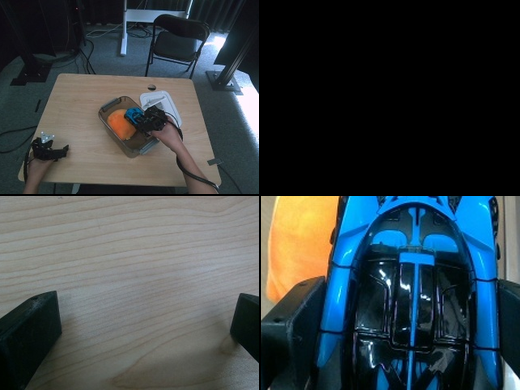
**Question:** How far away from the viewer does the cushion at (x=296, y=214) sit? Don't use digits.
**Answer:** one hundred forty-six millimetres

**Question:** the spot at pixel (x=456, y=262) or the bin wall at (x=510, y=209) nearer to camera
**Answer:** the spot at pixel (x=456, y=262)

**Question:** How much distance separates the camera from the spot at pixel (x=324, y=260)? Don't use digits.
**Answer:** one hundred forty-nine millimetres

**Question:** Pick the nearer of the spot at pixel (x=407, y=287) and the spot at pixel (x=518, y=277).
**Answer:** the spot at pixel (x=407, y=287)

